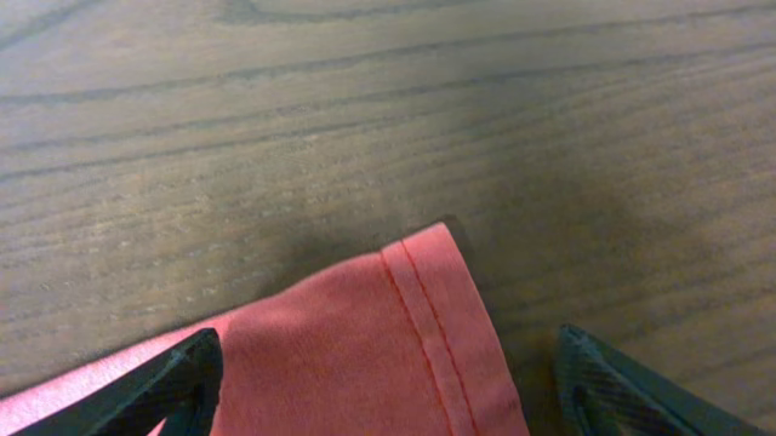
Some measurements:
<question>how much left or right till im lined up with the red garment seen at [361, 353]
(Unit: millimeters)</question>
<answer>6 mm to the left</answer>
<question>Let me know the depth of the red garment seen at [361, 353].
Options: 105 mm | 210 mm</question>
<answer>105 mm</answer>
